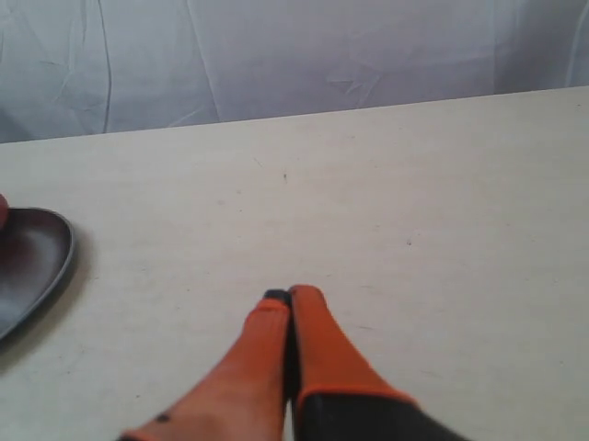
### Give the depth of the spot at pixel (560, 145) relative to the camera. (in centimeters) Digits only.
51.8

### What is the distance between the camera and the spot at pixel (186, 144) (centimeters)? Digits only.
66.5

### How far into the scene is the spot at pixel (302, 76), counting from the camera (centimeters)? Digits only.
79.9

